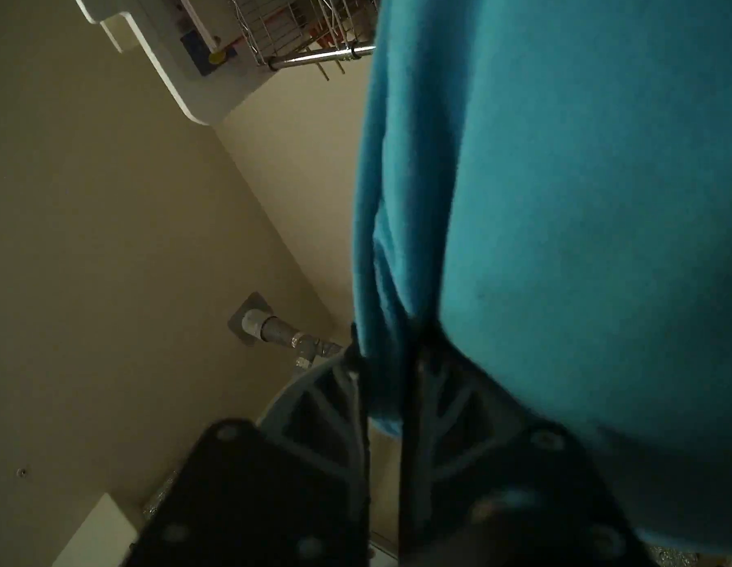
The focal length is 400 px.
Input: How far from the camera would you say the spot at pixel <115, 186> is, in feet? Number only.
Output: 5.9
Input: At what distance from the camera does the spot at pixel <107, 413> appear, in feet? Number only.
Output: 6.4
Input: Tell me which of the spot at pixel <110, 97> and the spot at pixel <268, 358> sits nearer to the lens.
Output: spot at pixel <110, 97>
Input: What is the depth value of the spot at pixel <135, 371>, in feet? Number only.
Output: 6.7
Input: Which is nearer to the camera, would you say: the spot at pixel <127, 402> or the spot at pixel <114, 6>?
Output: spot at pixel <114, 6>
